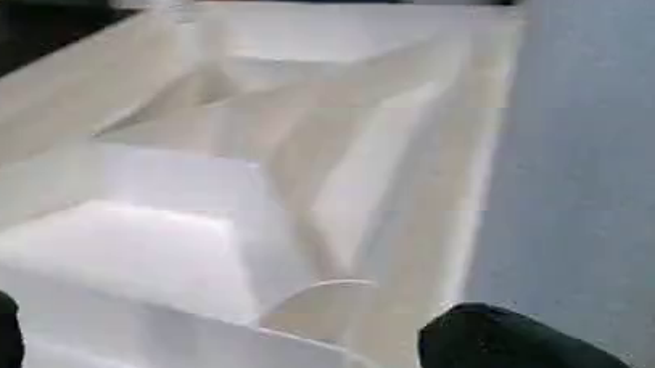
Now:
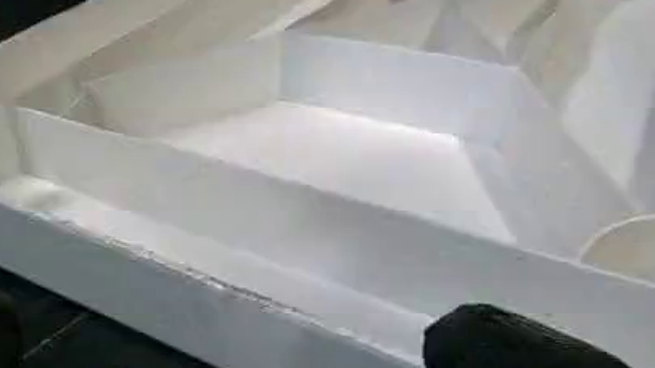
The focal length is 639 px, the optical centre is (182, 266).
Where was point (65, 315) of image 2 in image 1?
out of view
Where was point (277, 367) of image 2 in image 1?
out of view
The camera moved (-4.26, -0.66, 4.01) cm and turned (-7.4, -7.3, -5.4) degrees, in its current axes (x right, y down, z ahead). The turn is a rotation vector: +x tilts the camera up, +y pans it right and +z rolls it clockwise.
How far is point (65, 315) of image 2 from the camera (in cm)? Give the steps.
Match in image 1: out of view, so can't triangulate
Depth ≈ 22.0 cm
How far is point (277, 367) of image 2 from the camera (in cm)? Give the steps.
Match in image 1: out of view, so can't triangulate
Depth ≈ 16.9 cm
